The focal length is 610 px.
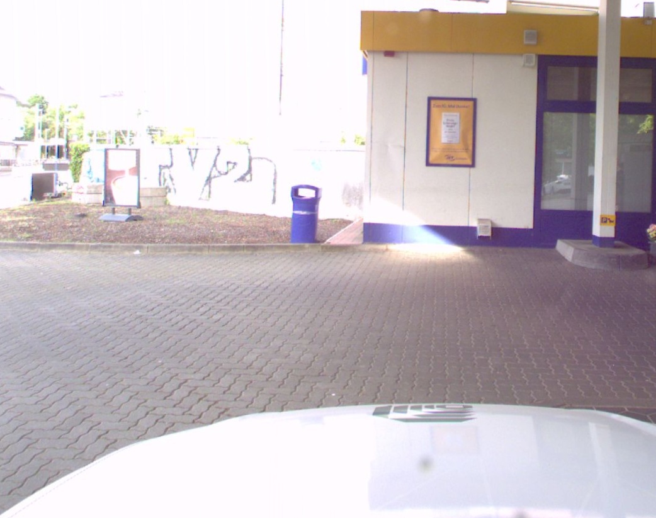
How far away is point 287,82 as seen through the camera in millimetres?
39596

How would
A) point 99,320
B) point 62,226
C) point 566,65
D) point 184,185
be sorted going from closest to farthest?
point 99,320
point 566,65
point 62,226
point 184,185

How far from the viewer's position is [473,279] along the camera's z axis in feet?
23.7

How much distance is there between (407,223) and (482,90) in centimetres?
233

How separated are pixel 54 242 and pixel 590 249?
8.51 meters

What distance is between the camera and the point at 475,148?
8946 millimetres

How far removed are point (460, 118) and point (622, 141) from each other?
250 cm

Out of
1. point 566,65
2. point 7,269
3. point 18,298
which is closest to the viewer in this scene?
point 18,298

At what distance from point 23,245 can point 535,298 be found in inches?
336

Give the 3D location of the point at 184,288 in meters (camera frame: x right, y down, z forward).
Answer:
(-1.58, 0.31, 7.47)

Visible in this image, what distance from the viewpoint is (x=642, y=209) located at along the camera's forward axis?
8.74 m

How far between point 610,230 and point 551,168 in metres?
1.45

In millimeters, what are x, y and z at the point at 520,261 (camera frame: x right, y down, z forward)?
(2687, 44, 8194)

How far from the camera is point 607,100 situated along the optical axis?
766 centimetres

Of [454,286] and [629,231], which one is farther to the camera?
[629,231]

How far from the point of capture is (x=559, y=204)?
8.97 meters

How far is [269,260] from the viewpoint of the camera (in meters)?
8.95

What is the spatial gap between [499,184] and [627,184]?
197 centimetres

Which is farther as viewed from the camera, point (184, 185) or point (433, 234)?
point (184, 185)

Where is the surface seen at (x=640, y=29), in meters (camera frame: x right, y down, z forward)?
(4.67, -3.34, 8.20)

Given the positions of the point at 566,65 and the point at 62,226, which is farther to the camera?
the point at 62,226

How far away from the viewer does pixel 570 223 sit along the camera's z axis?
29.2 ft

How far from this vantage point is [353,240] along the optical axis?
971cm
